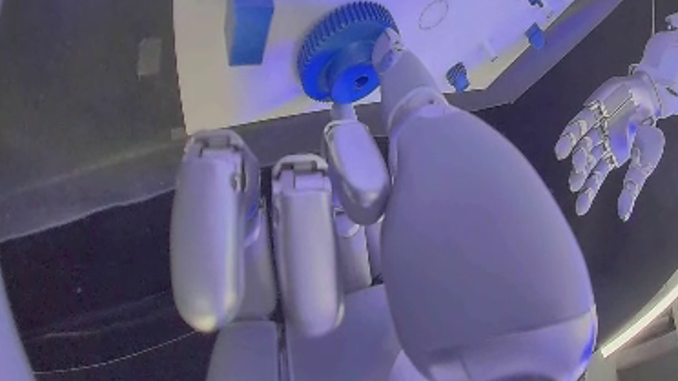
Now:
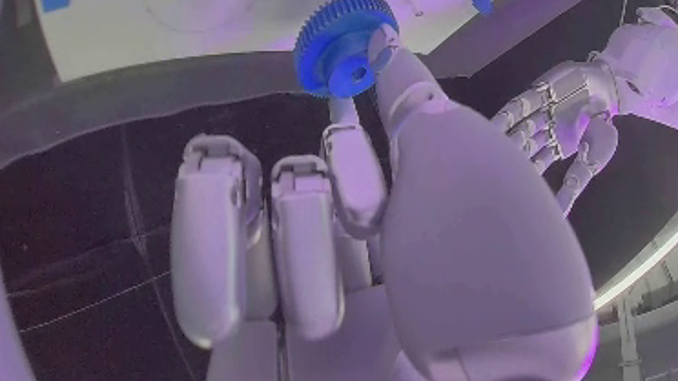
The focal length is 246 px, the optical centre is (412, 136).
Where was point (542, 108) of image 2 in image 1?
[596, 124]
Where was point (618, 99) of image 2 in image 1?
[660, 104]
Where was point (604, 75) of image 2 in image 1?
[645, 85]
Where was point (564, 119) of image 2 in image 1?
[615, 131]
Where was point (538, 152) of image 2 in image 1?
[596, 164]
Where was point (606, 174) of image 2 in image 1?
[657, 174]
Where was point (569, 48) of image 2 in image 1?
[606, 60]
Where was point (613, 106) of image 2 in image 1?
[656, 111]
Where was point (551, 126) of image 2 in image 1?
[604, 139]
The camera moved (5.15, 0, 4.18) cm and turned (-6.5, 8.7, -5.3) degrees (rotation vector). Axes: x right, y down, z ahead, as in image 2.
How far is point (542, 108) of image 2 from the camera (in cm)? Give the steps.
Match in image 1: (596, 124)
Lens distortion: too large to triangulate
Depth: about 26.3 cm
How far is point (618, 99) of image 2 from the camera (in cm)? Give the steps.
Match in image 1: (660, 104)
Lens distortion: too large to triangulate
Depth: about 23.1 cm
